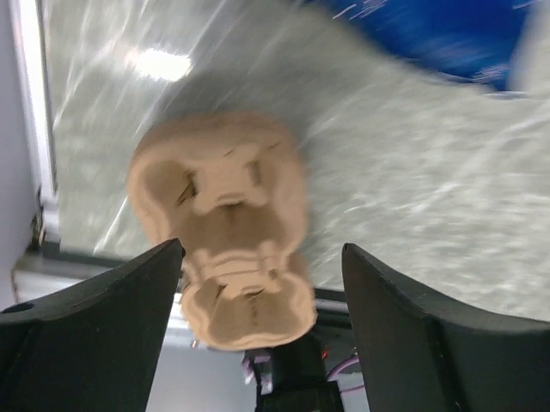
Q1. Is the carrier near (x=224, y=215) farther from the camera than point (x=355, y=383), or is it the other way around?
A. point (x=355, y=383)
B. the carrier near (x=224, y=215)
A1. A.

